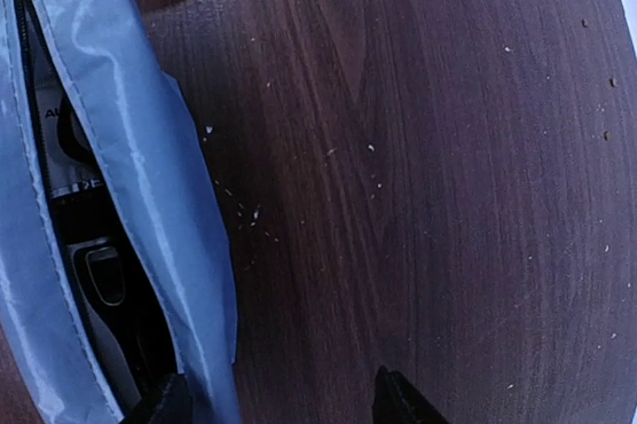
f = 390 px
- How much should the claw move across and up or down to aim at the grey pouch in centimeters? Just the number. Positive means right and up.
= [-5, 4]
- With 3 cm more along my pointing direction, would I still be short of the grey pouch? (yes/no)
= No
